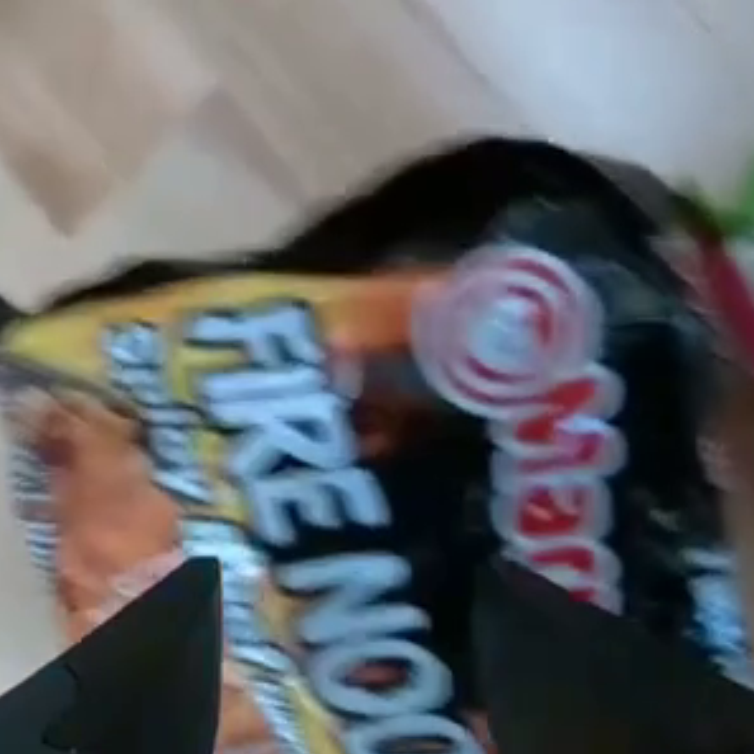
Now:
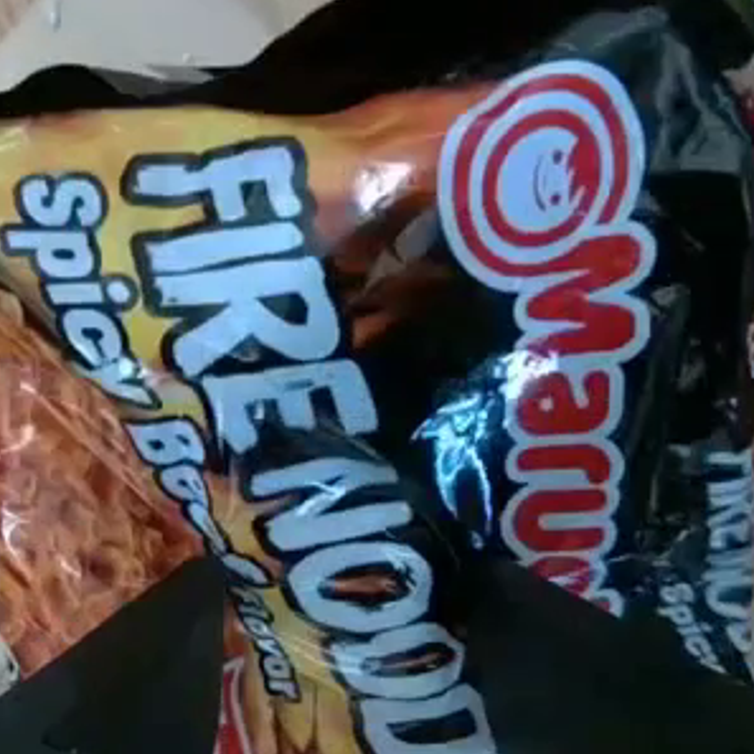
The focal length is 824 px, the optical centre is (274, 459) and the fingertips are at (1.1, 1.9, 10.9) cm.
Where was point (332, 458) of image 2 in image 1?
[353, 553]
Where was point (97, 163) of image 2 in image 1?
[164, 320]
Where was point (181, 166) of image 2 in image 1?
[227, 320]
